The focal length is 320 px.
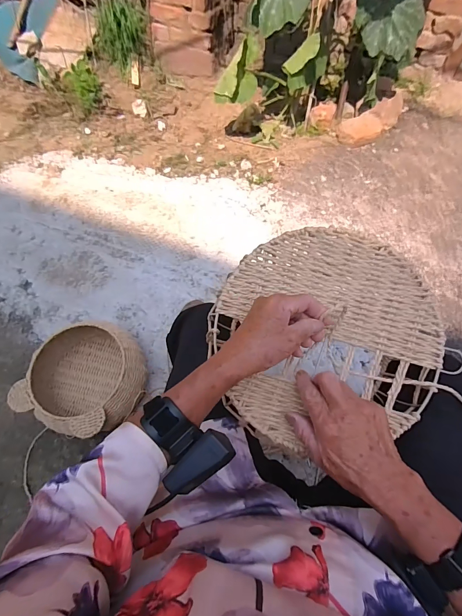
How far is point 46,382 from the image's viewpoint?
0.890 metres

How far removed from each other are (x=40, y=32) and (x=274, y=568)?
2.841 metres

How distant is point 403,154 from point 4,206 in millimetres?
1806

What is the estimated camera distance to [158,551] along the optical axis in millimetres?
309

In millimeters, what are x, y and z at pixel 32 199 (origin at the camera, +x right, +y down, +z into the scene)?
(-820, -438, 1365)

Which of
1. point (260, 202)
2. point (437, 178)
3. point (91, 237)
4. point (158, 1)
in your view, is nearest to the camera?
point (91, 237)

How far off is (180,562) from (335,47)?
245.9 centimetres

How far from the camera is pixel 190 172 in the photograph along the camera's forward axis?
1526 millimetres

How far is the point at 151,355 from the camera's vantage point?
990 millimetres

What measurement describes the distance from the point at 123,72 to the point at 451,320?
2136 millimetres

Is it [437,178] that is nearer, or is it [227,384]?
[227,384]

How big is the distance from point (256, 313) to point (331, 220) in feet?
3.670

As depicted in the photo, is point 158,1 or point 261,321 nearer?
point 261,321

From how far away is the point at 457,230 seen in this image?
4.487 feet

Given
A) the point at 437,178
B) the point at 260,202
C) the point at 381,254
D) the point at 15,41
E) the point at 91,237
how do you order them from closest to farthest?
the point at 381,254 < the point at 91,237 < the point at 260,202 < the point at 437,178 < the point at 15,41

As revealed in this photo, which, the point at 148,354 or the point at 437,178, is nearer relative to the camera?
the point at 148,354

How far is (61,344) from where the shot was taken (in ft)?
3.020

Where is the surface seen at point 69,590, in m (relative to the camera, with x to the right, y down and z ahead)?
(-0.106, 0.185, 0.195)

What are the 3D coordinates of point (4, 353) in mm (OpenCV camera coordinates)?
(-690, 144, 966)

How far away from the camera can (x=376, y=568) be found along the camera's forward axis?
10.34 inches

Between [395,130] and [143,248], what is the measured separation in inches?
56.49

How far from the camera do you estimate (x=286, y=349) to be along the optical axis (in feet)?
1.073

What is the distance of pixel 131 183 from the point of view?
143.6cm
